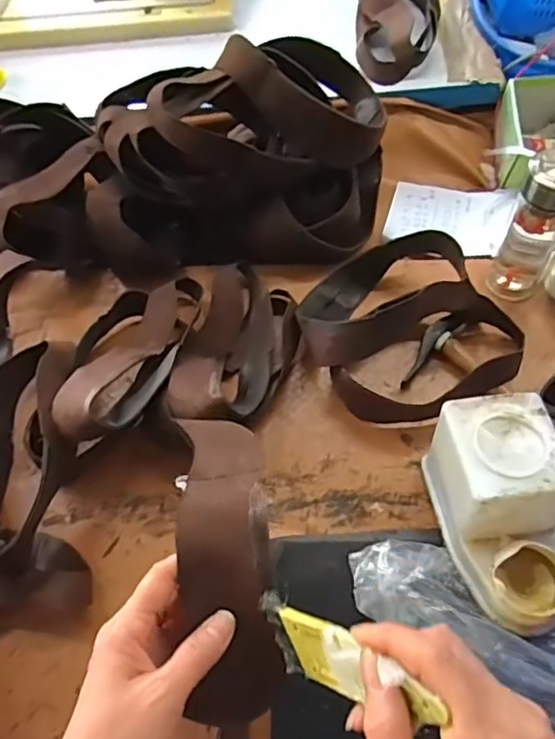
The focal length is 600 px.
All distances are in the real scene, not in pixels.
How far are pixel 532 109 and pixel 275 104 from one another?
43.5cm

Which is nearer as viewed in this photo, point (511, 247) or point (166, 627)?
point (166, 627)

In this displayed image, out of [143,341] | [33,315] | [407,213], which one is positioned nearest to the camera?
[143,341]

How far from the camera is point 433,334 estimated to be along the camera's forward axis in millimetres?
754

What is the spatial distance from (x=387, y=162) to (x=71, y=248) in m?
0.50

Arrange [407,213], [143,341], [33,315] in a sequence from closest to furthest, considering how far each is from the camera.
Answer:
1. [143,341]
2. [33,315]
3. [407,213]

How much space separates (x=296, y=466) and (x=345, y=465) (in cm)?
5.7

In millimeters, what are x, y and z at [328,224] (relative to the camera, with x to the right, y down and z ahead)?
(68, -193, 797)

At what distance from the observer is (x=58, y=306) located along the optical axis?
836 millimetres

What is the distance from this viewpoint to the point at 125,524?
67.4 centimetres

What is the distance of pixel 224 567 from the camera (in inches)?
14.20

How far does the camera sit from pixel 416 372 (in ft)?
2.45

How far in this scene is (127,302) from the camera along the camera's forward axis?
30.36 inches

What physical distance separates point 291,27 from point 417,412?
85.7 cm

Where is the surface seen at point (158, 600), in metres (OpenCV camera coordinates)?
(-0.069, 0.135, 0.352)

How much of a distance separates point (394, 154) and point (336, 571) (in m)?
0.63

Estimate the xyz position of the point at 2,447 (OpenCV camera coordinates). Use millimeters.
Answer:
(-319, 91, 700)

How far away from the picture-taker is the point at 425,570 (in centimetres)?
59.1

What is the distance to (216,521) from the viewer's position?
0.37m

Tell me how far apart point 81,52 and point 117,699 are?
3.270 ft

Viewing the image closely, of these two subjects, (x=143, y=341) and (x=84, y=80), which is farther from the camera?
(x=84, y=80)

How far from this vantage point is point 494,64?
91.2 cm

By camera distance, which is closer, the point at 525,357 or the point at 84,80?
the point at 525,357
